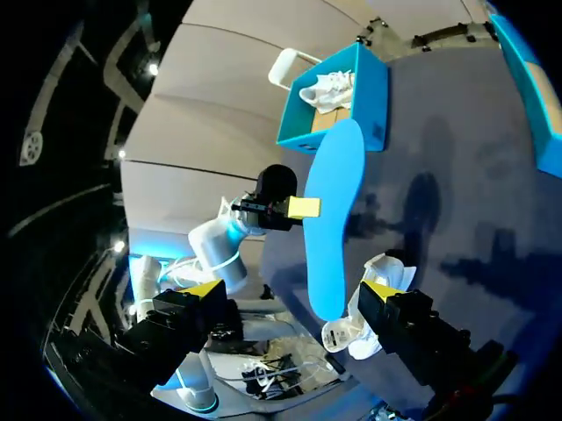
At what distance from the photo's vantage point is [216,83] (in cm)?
133.5

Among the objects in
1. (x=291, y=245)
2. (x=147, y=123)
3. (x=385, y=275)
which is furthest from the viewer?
(x=147, y=123)

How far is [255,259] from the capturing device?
2.218 m

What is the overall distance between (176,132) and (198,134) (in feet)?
0.726

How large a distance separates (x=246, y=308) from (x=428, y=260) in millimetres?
1487

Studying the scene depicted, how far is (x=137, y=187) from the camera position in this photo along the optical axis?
1193 millimetres

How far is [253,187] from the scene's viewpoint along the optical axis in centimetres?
166.8

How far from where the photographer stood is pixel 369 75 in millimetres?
346

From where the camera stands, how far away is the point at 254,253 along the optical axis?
2.193 metres

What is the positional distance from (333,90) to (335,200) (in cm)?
47.3

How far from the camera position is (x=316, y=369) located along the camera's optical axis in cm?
147.2

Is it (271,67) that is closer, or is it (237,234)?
(237,234)

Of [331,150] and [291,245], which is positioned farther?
[291,245]

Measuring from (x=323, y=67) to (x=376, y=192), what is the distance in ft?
1.510

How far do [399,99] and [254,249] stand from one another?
6.884ft

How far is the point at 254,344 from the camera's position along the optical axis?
8.169 ft

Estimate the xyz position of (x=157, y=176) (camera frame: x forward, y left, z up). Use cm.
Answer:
(122.9, 114.7, 33.1)

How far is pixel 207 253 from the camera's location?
1.188 ft

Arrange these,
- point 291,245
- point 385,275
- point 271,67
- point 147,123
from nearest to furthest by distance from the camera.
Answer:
point 385,275 < point 291,245 < point 147,123 < point 271,67

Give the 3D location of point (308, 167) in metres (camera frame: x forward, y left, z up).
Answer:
(0.711, -0.060, 0.189)

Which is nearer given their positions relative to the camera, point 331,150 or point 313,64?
point 331,150

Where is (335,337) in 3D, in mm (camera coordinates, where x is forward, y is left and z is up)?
(311, -86, -247)

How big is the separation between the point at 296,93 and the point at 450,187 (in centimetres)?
64.7
